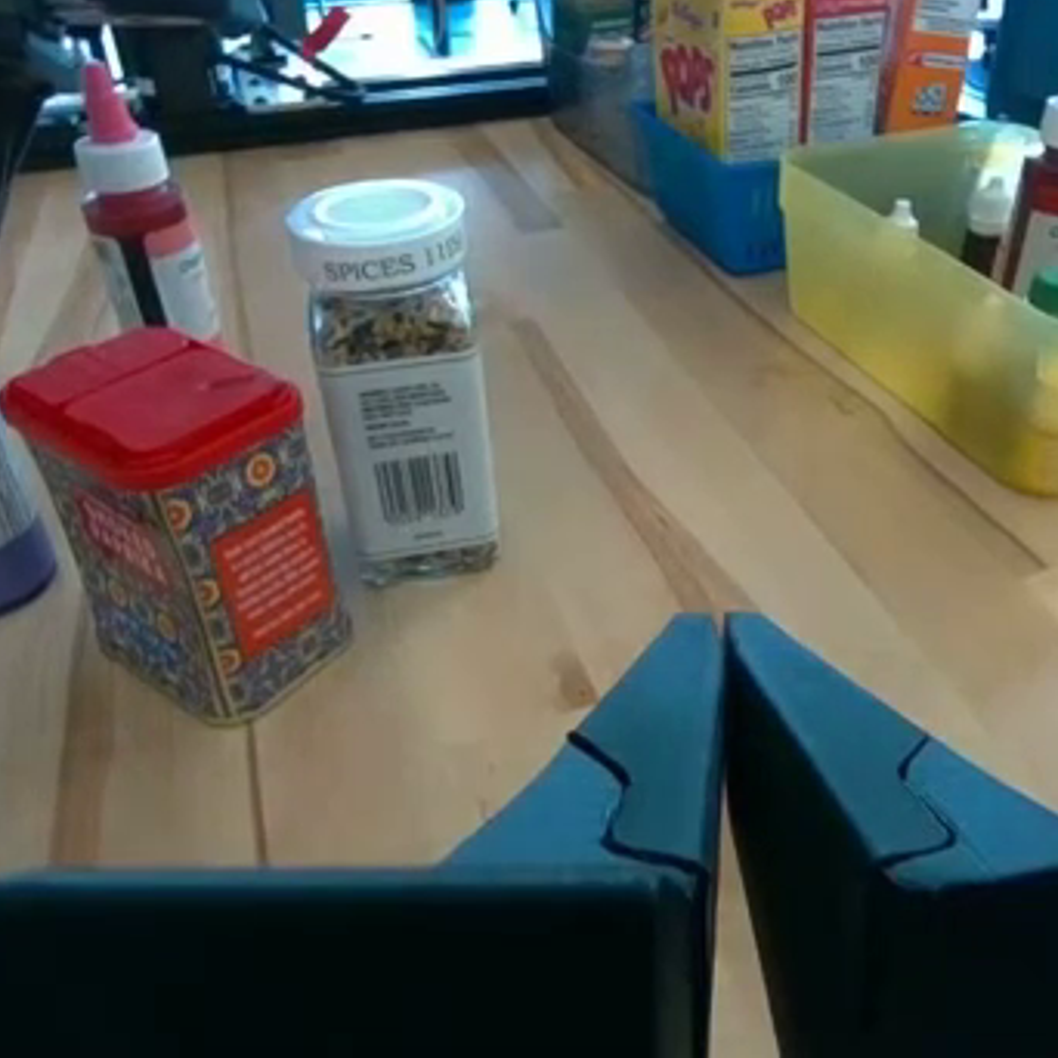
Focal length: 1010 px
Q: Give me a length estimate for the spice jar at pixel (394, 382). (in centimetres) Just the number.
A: 11.1
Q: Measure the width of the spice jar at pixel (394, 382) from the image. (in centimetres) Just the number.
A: 4.1
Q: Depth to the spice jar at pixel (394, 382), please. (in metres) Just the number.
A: 0.261
